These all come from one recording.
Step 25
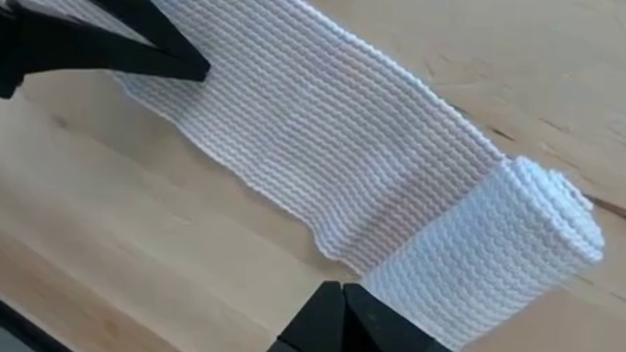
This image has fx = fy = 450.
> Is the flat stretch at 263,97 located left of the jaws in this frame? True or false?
true
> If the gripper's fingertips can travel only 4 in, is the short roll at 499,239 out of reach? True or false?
false
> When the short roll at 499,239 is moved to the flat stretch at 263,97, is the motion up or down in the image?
up
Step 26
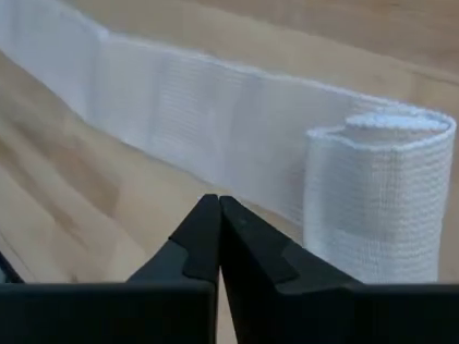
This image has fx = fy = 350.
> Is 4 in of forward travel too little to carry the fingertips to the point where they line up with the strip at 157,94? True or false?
true
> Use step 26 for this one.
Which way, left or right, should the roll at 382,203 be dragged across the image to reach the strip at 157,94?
left
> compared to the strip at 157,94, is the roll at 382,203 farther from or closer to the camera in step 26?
closer
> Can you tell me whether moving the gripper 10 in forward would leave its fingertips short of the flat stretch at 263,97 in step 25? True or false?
false
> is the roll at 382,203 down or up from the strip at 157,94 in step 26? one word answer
down
